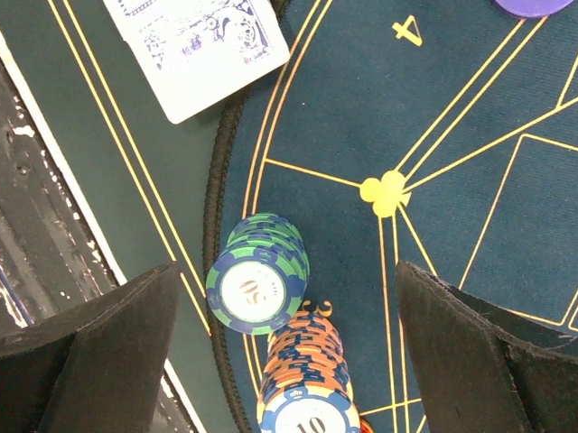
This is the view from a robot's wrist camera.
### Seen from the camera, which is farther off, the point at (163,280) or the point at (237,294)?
point at (237,294)

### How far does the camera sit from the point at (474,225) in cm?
20

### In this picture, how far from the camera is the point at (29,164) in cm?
21

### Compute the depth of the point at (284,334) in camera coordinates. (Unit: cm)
20

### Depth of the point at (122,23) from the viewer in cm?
18

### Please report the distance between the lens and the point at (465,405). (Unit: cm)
9

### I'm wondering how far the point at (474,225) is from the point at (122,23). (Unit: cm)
19

